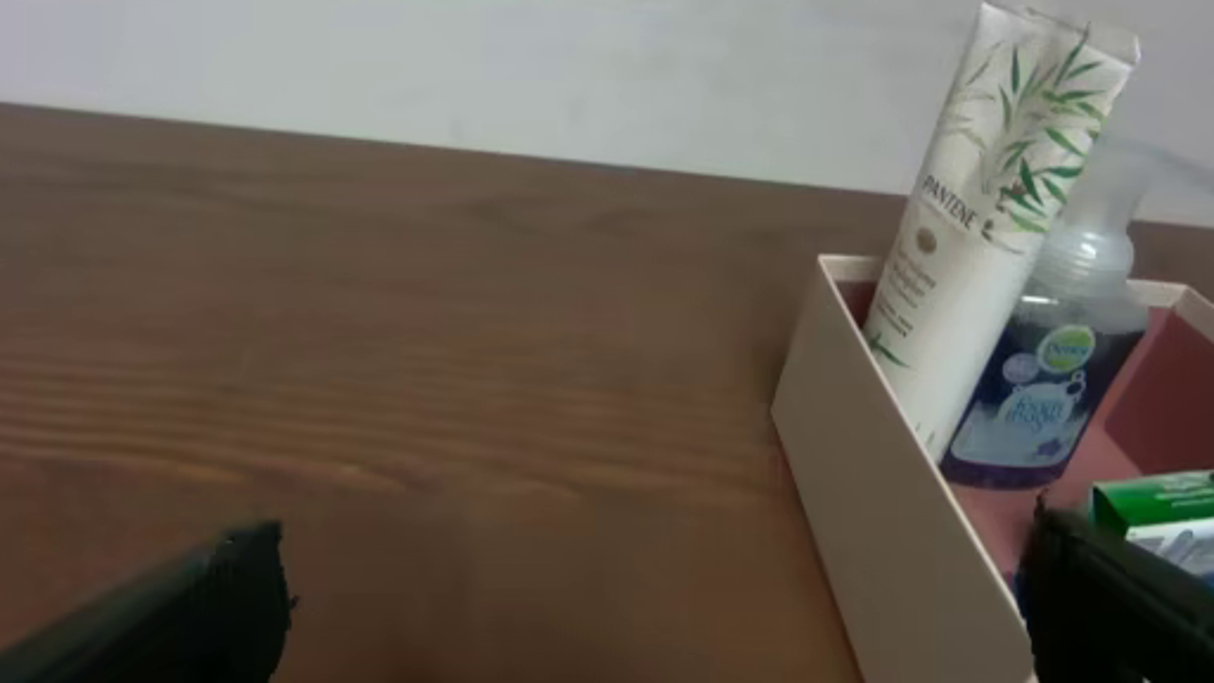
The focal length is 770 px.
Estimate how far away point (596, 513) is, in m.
0.316
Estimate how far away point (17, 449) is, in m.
0.300
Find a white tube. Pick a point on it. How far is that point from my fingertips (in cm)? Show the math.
Where the fingertips would meet: pixel (630, 554), depth ≈ 9.5 cm
White tube: pixel (1046, 65), depth ≈ 24.5 cm
Ahead = object depth - fingertip depth = 24.5 - 9.5 = 15.0 cm
Right of the fingertips ≈ 13.2 cm
Down from the fingertips ≈ -10.3 cm
Total distance = sqrt(ahead^2 + right^2 + down^2) = sqrt(15.0^2 + 13.2^2 + (-10.3)^2) = 22.5 cm
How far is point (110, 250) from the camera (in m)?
0.421
